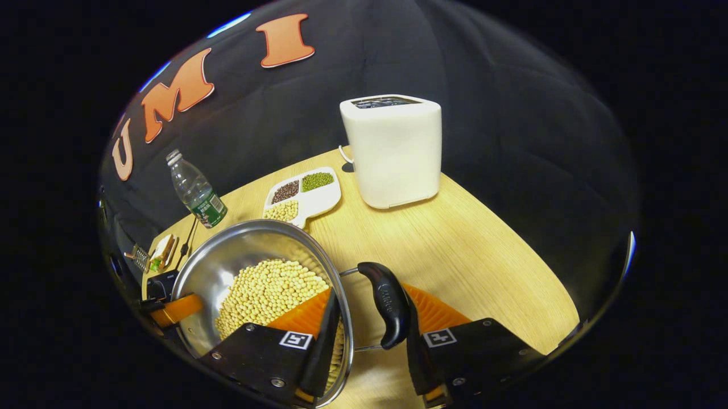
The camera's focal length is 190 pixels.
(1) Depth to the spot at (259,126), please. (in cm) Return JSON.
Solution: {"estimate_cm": 40.6}
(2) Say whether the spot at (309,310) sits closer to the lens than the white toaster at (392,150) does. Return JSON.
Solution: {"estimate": true}
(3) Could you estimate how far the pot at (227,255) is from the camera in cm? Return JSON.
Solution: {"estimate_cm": 19.4}
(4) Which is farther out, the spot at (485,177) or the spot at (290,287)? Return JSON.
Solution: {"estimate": "spot at (485,177)"}
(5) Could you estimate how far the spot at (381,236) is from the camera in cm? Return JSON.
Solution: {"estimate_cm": 22.5}
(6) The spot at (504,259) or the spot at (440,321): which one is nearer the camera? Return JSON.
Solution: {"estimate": "spot at (440,321)"}
